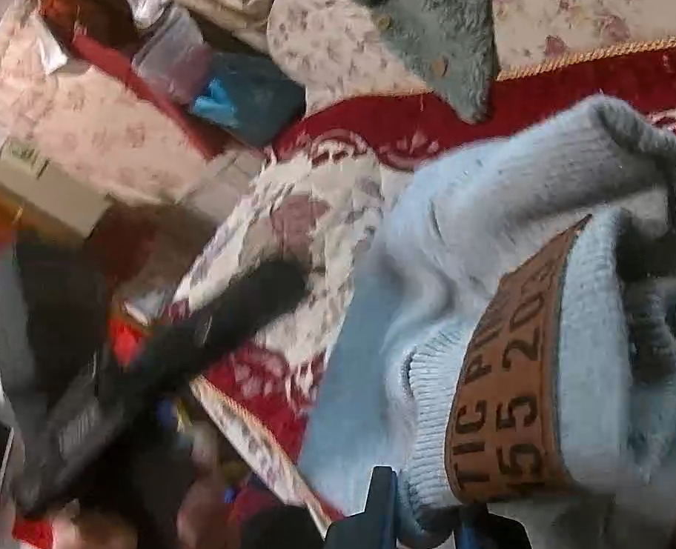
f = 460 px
Estimate the distance that separates pixel <452, 25> and pixel <114, 150>.
(A) 224.5 cm
(B) 142.3 cm
(C) 559.0 cm
(D) 354.2 cm

B

Looking at this photo, would you say pixel <239, 257> is nearer to the camera than pixel <452, 25>?
(A) No
(B) Yes

A

camera to pixel <203, 318> distance pls
(A) 28.5 cm
(B) 13.1 cm

B

In this image, which is closer: pixel <177, 368> or pixel <499, 41>?
(A) pixel <499, 41>
(B) pixel <177, 368>

B

Between pixel <177, 368> and pixel <499, 41>, how far is it?
(A) 17.8 cm
(B) 50.2 cm
(C) 10.6 cm
(D) 29.9 cm

B

camera to pixel <264, 130> distance pls
(A) 82.9 cm
(B) 117.3 cm

B

What's the distance to pixel <114, 150> from the camera position?
(A) 98.1 cm
(B) 150.7 cm

B

